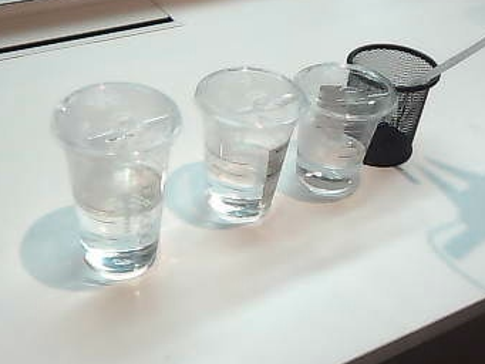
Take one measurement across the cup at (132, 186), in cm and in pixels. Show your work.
Physical size ≈ 15.9 cm
Edge pixels: (107, 83), (151, 264)
Size in pixels = √((151 − 107)² + (264 − 83)²) = 186 px
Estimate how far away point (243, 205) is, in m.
0.59
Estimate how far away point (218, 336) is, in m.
0.51
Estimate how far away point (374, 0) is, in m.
1.01
